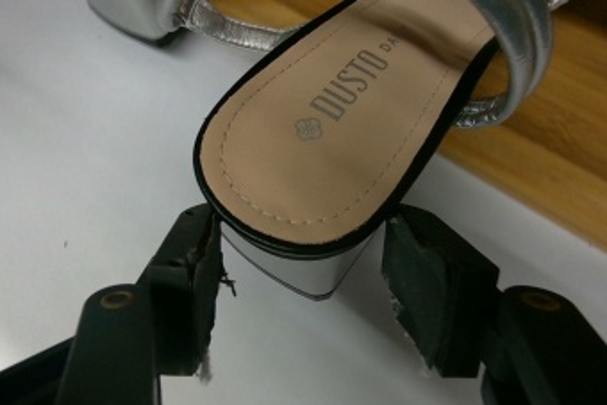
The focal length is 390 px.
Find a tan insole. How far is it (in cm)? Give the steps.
Location: (315, 134)
Opposite edges: (291, 49), (408, 165)
Size in the image = √((408 - 291)² + (165 - 49)²) = 165 px
Real size ≈ 3.7 cm
Distance from the camera = focal length × real size / size in the image = 390 × 3.7 / 165 = 8.7 cm
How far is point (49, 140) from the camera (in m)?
0.190
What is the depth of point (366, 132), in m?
0.084
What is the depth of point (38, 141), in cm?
19.0
